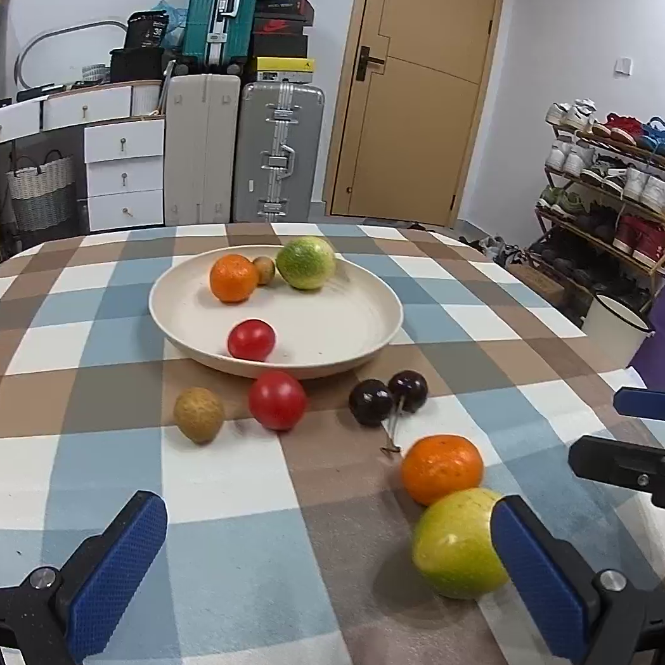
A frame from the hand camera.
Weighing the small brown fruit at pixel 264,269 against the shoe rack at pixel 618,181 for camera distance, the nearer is the small brown fruit.
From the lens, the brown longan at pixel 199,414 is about 22.9 cm away.
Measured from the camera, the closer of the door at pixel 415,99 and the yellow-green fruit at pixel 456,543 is the yellow-green fruit.
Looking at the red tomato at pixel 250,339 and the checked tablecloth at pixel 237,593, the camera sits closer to the checked tablecloth.
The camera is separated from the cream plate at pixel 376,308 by 39.6 cm.
